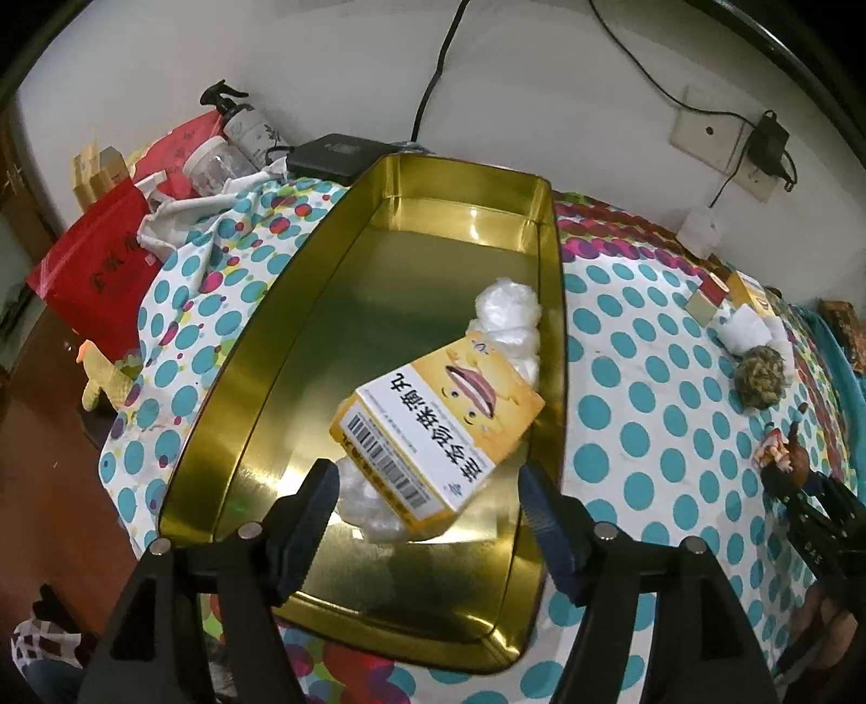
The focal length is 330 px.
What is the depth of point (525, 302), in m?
0.18
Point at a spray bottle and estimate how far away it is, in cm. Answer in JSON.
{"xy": [243, 124], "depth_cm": 30.5}
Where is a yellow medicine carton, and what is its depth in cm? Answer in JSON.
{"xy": [433, 423], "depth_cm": 11.2}
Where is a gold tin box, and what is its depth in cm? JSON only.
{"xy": [303, 325], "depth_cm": 20.8}
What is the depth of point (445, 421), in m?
0.12
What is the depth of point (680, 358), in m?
0.21
